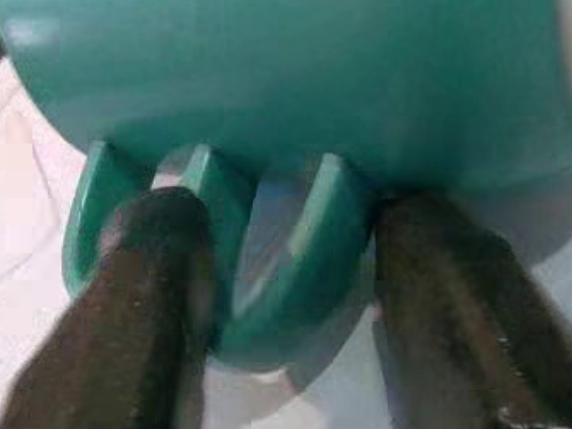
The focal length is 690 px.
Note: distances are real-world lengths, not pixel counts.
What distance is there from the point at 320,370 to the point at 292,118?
38 mm

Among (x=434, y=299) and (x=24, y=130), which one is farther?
(x=24, y=130)

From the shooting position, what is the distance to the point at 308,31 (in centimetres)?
8.2

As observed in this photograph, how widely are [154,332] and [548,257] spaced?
0.06m

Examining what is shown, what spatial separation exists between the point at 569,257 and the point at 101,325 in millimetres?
69

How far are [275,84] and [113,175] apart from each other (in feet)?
0.14

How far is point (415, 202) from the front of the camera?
3.86 inches

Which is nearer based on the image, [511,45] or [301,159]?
[511,45]

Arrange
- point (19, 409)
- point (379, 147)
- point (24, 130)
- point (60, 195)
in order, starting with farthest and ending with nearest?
point (24, 130) > point (60, 195) > point (379, 147) > point (19, 409)

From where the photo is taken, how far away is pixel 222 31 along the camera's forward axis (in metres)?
0.09

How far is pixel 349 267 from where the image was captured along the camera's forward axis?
0.343 ft

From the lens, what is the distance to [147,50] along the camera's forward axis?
0.316 ft

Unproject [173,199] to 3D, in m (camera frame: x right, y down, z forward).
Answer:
(-0.016, -0.002, 0.095)

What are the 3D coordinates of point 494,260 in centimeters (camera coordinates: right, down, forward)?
(2.5, 0.6, 8.4)

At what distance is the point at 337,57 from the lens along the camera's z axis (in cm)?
8.1

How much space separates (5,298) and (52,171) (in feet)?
0.15

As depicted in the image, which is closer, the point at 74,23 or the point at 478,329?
the point at 478,329

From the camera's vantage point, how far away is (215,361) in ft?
0.36

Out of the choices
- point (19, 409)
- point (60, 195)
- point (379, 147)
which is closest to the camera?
point (19, 409)

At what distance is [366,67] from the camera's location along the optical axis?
80 mm

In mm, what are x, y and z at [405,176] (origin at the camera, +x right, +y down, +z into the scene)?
(17, -5, 99)

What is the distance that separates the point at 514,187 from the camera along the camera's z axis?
4.23 inches
